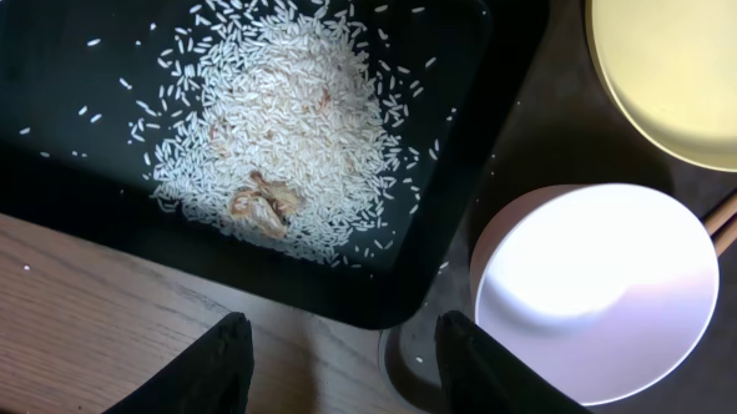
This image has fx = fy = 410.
**Question:** What distance along the pointing axis separates the jaws from the white bowl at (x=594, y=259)?
[A] 7.6 centimetres
[B] 12.9 centimetres
**Answer:** B

**Question:** Please report the left/right offset of the round yellow plate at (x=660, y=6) from the gripper.
[A] 16.5 centimetres to the left
[B] 16.5 centimetres to the right
**Answer:** B

**Question:** how much left or right till im lined up with the white bowl
[A] 15.3 centimetres to the left
[B] 15.3 centimetres to the right
**Answer:** B

**Question:** How far must the end effector move forward until its tips are level with the round yellow plate?
[A] 3.2 centimetres
[B] 5.5 centimetres
[C] 9.3 centimetres
[D] 15.7 centimetres
**Answer:** D

**Question:** Do the fingers need to come up or go down in the wrist cam's view to aim at the round yellow plate?
[A] down
[B] up
**Answer:** B

